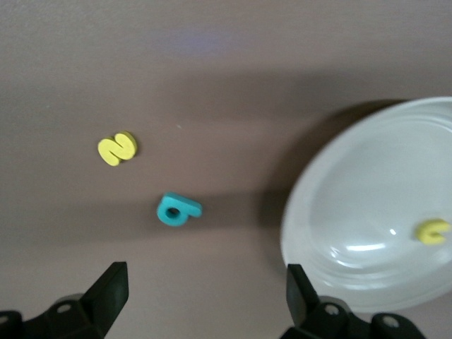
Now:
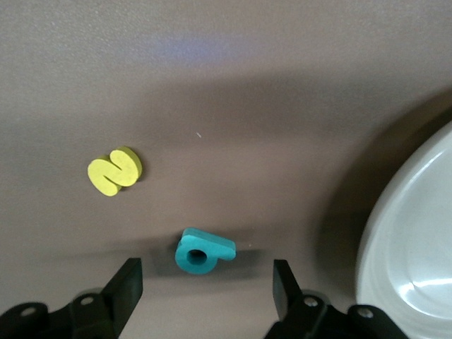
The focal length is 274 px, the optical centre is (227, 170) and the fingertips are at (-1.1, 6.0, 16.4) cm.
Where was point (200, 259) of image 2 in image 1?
[175, 214]
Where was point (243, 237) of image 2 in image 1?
[208, 201]
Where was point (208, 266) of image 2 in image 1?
[181, 220]
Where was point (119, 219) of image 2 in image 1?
[118, 183]
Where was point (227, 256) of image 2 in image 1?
[195, 213]
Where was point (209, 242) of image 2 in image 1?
[182, 203]
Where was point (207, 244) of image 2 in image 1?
[181, 204]
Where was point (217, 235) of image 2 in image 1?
[189, 198]
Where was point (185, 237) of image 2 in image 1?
[165, 198]
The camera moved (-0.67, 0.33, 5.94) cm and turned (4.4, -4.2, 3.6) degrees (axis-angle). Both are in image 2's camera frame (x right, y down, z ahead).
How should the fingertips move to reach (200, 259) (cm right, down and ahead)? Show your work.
In image 1: (175, 214)
Lens distortion: small
With the camera's turn undone = (175, 214) rotated by (-4.4, 4.2, -3.6) degrees = (198, 238)
Disparity in y = 238 − 259 = -21 px
Pixels from centre = 238 − 170 = 68 px
Depth = (focal length × move down − pixels from centre × move ahead) / disparity = (274 × 0.33 − 68 × 5.94) / (-21) = (90.42 − 403.92) / (-21) = -313.5 / (-21) = 14.9 cm
Right of the camera = (x − centre x) × depth / focal length = (200 − 227) × 14.9 / 274 = -1.5 cm
Down from the camera = (y − centre y) × depth / focal length = (259 − 170) × 14.9 / 274 = 4.8 cm
From the fingertips = (right, down, depth) − fingertips = (-1.5, 4.8, 14.9) − (-1.1, 6.0, 16.4) = (-0.4, -1.2, -1.5) cm
Would the fingertips close on that exact spot? maybe
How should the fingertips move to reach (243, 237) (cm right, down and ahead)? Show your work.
In image 1: (208, 201)
Lens distortion: small
With the camera's turn undone = (208, 201) rotated by (-4.4, 4.2, -3.6) degrees = (231, 223)
Disparity in y = 223 − 237 = -14 px
Pixels from centre = 223 − 170 = 53 px
Depth = (focal length × move down − pixels from centre × move ahead) / disparity = (274 × 0.33 − 53 × 5.94) / (-14) = (90.42 − 314.82) / (-14) = -224.4 / (-14) = 16.0 cm
Right of the camera = (x − centre x) × depth / focal length = (243 − 227) × 16.0 / 274 = 0.9 cm
Down from the camera = (y − centre y) × depth / focal length = (237 − 170) × 16.0 / 274 = 3.9 cm
From the fingertips = (right, down, depth) − fingertips = (0.9, 3.9, 16.0) − (-1.1, 6.0, 16.4) = (2.0, -2.1, -0.4) cm
Would the fingertips close on that exact spot? no
